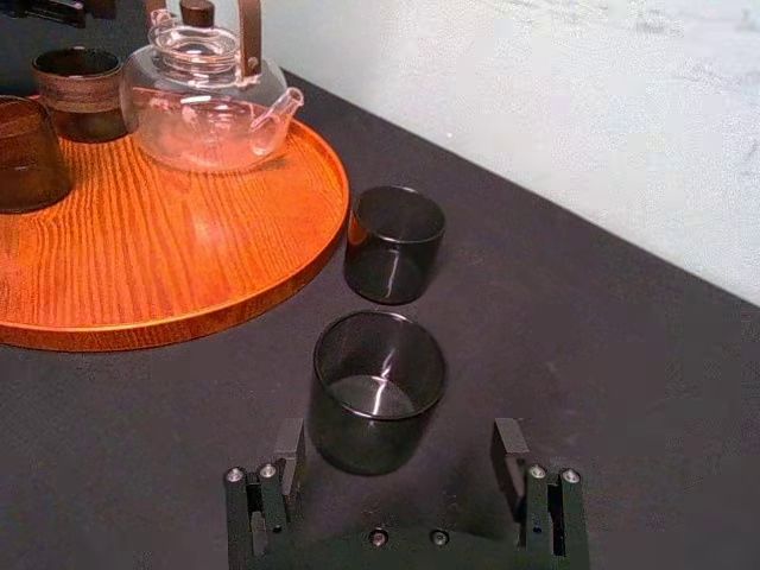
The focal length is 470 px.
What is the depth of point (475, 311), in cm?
33.8
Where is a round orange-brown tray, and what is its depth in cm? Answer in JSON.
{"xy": [154, 255], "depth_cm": 32.7}
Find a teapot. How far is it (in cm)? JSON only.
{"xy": [207, 106], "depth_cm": 36.5}
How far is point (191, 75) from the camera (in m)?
0.36
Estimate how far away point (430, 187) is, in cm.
45.4
